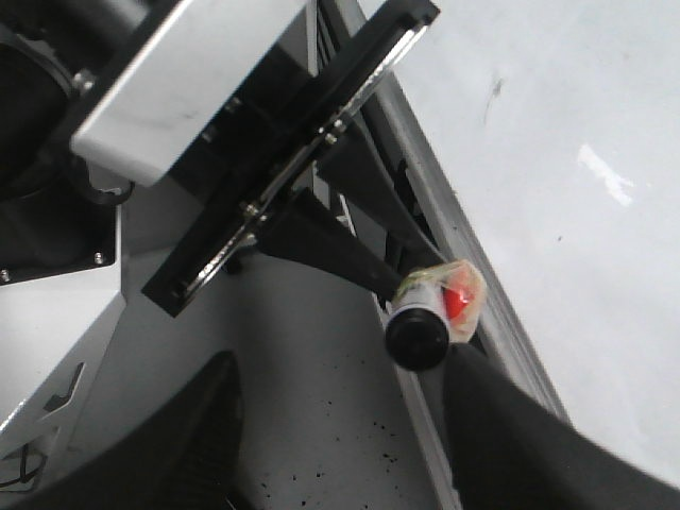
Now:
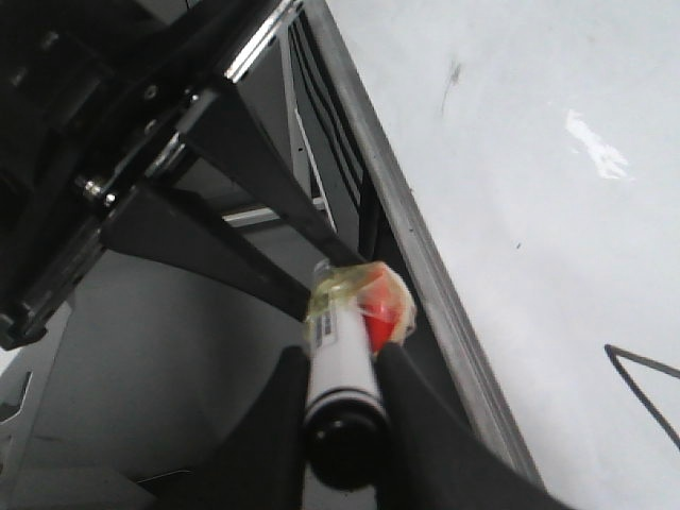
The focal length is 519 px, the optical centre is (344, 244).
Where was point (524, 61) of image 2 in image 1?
[562, 75]
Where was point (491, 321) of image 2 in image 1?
[534, 307]
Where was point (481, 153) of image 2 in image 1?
[523, 157]
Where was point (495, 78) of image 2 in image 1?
[535, 91]
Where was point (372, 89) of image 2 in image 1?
[415, 103]
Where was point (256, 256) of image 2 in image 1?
moved
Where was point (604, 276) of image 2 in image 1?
[640, 263]
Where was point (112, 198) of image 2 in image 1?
moved
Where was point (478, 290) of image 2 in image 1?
[521, 280]
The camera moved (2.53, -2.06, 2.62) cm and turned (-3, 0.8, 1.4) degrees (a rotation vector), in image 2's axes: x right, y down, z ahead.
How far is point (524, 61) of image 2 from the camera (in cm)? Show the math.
Same point in image 1: (562, 75)
Lens distortion: small
With the camera's turn undone = (562, 75) rotated by (3, -0.8, -1.4) degrees = (553, 40)
Shift in x = 553 - 524 = 29 px
Pixels from centre = 553 - 344 = 209 px
Depth = (focal length × move right - pixels from centre × move ahead) / shift = (519 × 2.53 - 209 × 2.62) / 29 = (1313.07 - 547.58) / 29 = 765.49 / 29 = 26.4 cm
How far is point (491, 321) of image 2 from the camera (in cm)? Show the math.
Same point in image 1: (534, 307)
Lens distortion: small
With the camera's turn undone = (534, 307) rotated by (3, -0.8, -1.4) degrees = (526, 275)
Shift in y = 275 - 321 = -46 px
Pixels from centre = 275 - 244 = 31 px
Depth = (focal length × move down - pixels from centre × move ahead) / shift = (519 × (-2.06) - 31 × 2.62) / (-46) = (-1069.14 - 81.22) / (-46) = -1150.36 / (-46) = 25.0 cm
